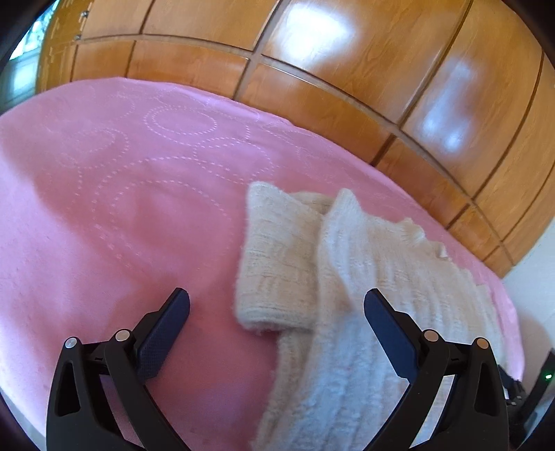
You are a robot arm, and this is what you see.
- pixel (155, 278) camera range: 11.5 centimetres
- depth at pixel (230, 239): 16.3 centimetres
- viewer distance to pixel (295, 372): 9.3 centimetres
